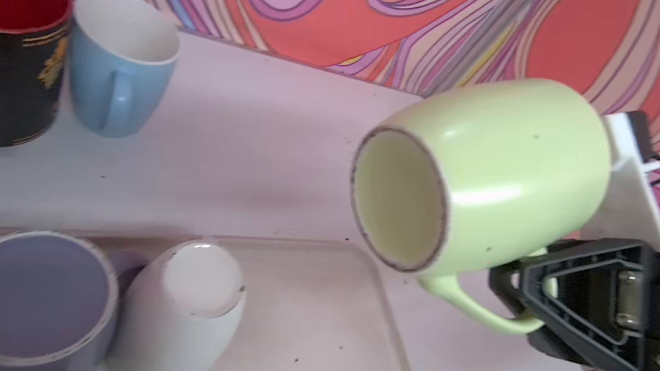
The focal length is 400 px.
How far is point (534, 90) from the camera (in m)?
0.179
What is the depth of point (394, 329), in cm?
45.7
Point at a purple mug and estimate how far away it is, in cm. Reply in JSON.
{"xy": [21, 329], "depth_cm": 20.3}
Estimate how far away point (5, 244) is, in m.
0.218
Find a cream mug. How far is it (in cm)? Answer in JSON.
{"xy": [482, 169], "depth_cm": 15.1}
